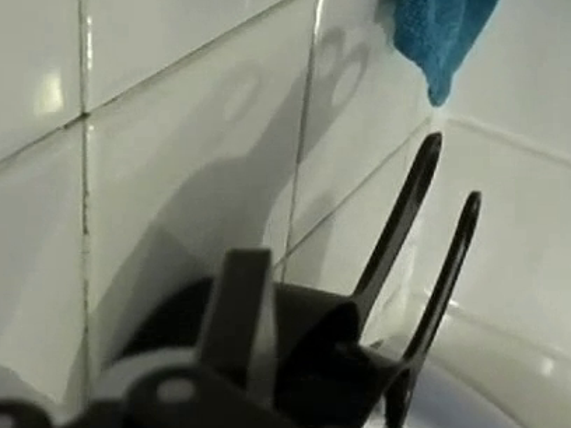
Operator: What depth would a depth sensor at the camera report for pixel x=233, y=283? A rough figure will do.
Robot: Somewhere near 14 cm.
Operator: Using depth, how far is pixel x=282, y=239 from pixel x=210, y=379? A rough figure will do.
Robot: roughly 26 cm
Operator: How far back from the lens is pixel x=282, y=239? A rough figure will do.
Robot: I'd say 38 cm.
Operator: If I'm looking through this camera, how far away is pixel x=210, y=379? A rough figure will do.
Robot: 12 cm from the camera.
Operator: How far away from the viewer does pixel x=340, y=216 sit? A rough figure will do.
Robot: Around 43 cm.
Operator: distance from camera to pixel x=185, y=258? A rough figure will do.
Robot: Somewhere near 31 cm.
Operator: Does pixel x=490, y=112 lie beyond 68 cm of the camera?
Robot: no
